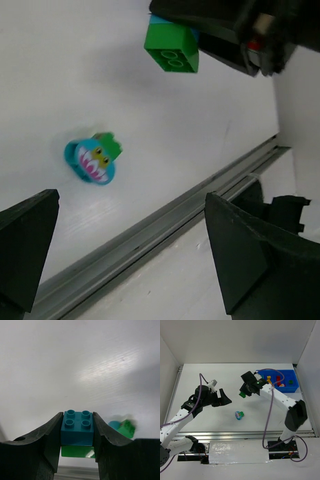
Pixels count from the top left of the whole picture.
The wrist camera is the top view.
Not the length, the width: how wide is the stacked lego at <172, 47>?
1.7 inches
